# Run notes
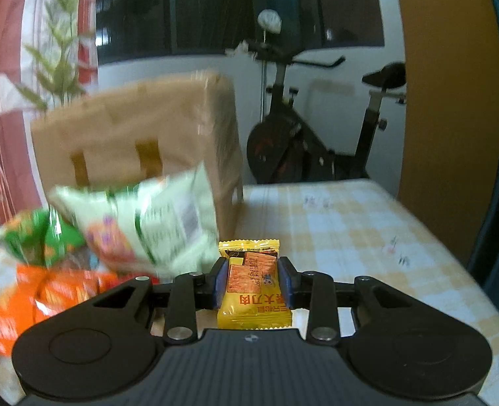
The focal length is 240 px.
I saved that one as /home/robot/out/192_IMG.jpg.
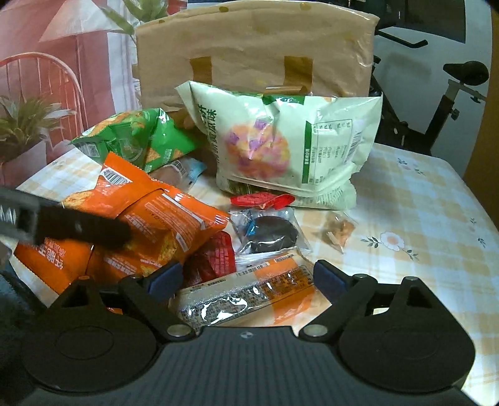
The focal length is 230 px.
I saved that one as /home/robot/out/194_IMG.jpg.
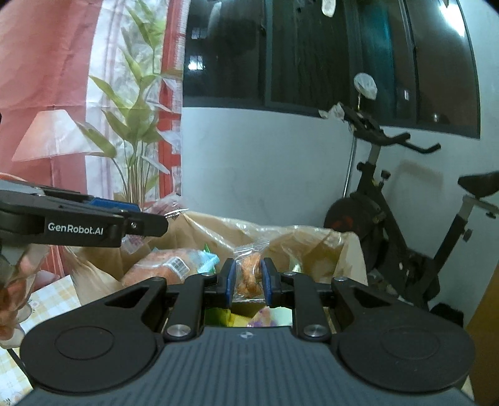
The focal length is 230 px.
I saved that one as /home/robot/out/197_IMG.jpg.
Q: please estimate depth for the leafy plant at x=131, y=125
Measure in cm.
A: 62.0
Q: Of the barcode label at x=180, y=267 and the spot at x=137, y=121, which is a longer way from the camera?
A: spot at x=137, y=121
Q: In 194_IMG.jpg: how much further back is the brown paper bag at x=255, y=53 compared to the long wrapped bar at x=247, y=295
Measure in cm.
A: 5.9
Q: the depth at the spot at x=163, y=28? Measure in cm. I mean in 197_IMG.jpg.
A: 60.2
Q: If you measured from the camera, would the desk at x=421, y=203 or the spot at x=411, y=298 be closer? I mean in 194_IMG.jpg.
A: spot at x=411, y=298
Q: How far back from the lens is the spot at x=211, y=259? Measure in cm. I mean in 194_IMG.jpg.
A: 17.1
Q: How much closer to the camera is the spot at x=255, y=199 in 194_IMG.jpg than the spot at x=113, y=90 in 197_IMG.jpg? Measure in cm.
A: 32.7
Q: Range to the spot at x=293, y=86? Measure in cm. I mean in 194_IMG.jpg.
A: 20.7
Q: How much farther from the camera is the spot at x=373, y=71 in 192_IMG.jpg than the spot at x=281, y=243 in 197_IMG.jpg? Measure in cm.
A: 74.5
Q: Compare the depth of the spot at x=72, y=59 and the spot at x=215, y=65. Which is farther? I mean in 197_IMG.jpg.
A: spot at x=215, y=65
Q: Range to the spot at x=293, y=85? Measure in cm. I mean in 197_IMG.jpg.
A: 136.2
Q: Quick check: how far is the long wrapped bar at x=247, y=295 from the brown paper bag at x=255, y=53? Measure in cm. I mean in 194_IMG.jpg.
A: 21.9
